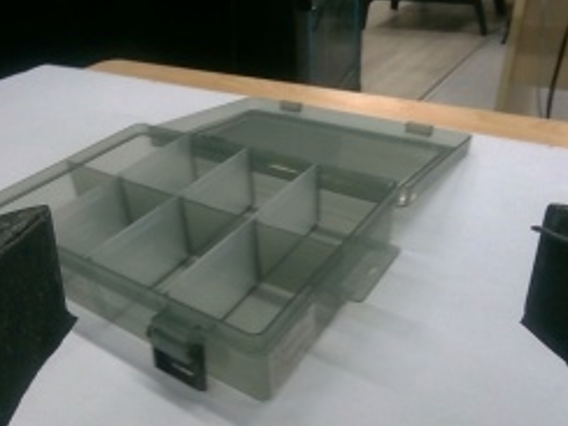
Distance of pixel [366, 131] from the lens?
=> about 40.8cm
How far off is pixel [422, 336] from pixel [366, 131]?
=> about 21.3cm
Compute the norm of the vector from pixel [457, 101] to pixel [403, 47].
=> about 96.7cm
